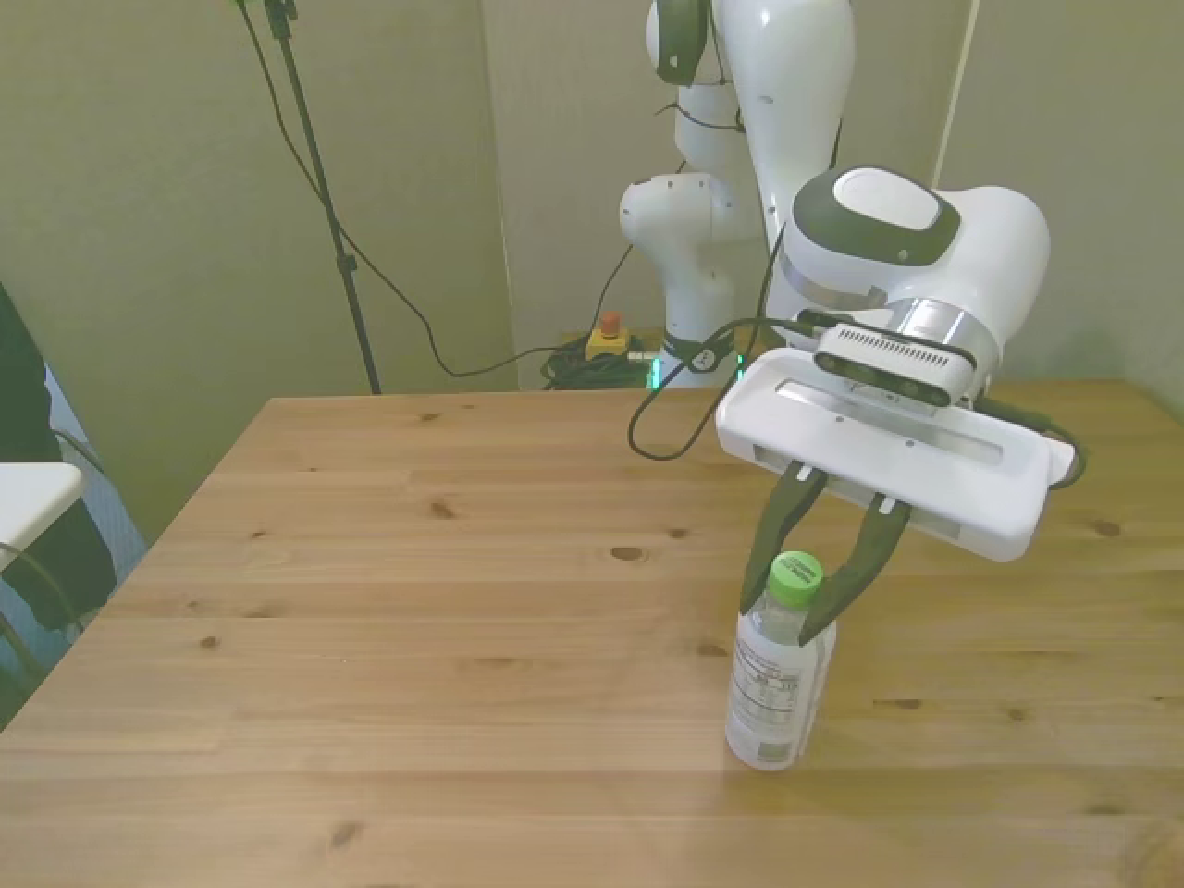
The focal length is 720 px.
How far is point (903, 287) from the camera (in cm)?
47.3
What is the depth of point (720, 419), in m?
0.484
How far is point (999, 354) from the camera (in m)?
0.454
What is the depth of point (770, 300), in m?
0.571
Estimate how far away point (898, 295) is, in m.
0.475
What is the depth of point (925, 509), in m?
0.410
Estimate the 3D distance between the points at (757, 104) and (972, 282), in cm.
27.1
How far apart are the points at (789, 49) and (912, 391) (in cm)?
32.9
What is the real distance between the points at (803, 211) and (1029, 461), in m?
0.216
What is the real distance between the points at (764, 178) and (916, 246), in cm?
22.7
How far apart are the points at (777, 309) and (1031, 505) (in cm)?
24.1
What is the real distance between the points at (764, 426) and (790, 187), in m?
0.286
